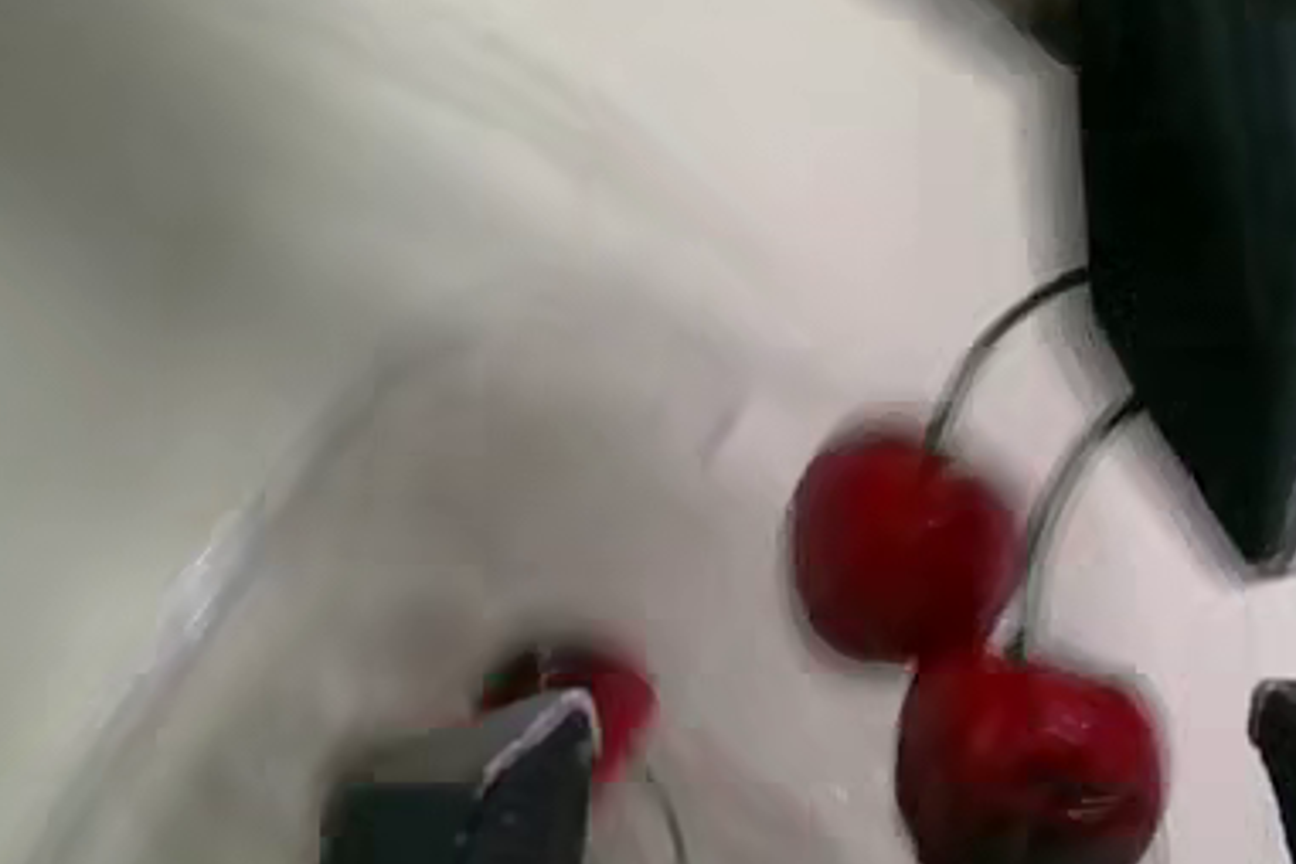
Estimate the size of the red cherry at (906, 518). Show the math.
Actual span ≈ 2.5 cm
Edges: (906, 430), (906, 661)
Apparent span = 661 - 430 = 231 px
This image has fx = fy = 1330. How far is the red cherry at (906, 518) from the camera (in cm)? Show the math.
Distance = focal length × actual span / apparent span = 1330 × 2.5 / 231 = 14.4 cm
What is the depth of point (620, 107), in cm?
34.4
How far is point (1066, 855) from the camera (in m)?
0.124
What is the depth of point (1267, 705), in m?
0.110
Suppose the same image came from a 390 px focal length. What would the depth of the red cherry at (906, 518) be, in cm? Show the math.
Distance = focal length × actual span / apparent span = 390 × 2.5 / 231 = 4.2 cm
